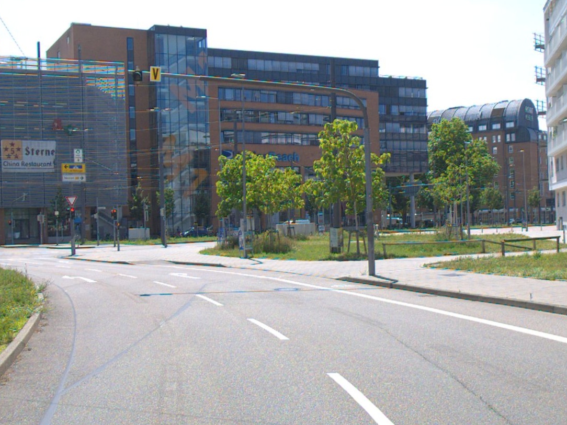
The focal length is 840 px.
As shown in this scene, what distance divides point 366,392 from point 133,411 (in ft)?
7.12

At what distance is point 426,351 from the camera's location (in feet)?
35.2

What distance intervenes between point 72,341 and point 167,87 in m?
12.9

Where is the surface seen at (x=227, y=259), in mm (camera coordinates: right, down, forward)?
(-2902, 2304, 43769)

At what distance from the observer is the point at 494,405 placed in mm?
7248

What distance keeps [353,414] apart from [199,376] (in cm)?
265

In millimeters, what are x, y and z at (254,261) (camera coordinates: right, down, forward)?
(-1367, 2216, 39813)

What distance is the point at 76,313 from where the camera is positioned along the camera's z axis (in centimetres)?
1666

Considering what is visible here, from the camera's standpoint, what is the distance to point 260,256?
4194 cm

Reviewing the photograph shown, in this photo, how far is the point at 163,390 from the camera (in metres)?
8.30

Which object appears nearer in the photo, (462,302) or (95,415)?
(95,415)

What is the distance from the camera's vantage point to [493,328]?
42.2ft

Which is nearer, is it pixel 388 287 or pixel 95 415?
pixel 95 415

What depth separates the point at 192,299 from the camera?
64.9ft

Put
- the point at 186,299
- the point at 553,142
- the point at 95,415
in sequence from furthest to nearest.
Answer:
the point at 553,142 > the point at 186,299 > the point at 95,415

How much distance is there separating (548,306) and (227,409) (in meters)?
9.47

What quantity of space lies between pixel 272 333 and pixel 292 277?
52.0ft

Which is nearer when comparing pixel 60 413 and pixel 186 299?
pixel 60 413

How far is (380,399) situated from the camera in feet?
25.3

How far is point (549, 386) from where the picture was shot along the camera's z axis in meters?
8.13

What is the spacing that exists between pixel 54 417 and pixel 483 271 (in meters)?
18.4

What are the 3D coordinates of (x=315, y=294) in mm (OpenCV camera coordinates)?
(799, 1937, 20881)

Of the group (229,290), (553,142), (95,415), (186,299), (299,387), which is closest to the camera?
(95,415)
